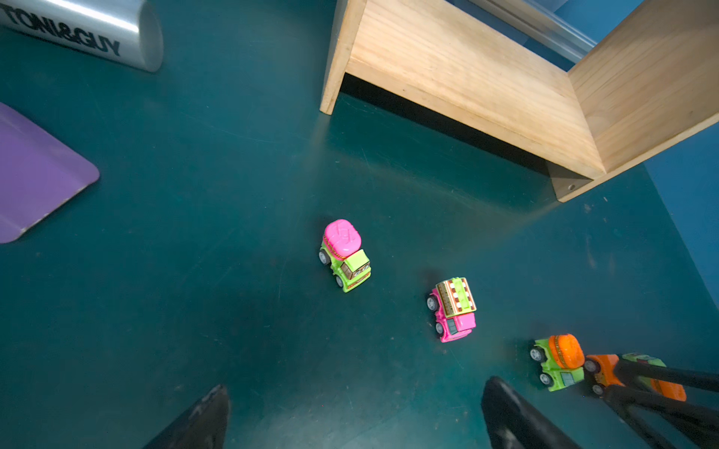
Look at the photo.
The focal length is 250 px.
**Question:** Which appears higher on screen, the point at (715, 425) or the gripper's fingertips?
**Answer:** In the photo, the gripper's fingertips appear higher than the point at (715, 425).

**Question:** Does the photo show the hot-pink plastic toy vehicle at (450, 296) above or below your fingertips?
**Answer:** In the photo, the hot-pink plastic toy vehicle at (450, 296) is above the fingertips.

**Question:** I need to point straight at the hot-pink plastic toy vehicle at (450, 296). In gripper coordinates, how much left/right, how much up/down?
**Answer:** Go 8.6 cm to the right and 4.6 cm down.

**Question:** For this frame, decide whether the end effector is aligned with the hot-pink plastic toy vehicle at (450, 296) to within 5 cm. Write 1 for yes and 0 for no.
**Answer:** 0

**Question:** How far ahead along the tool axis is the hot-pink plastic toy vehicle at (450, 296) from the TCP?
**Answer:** Estimated 11.5 cm.

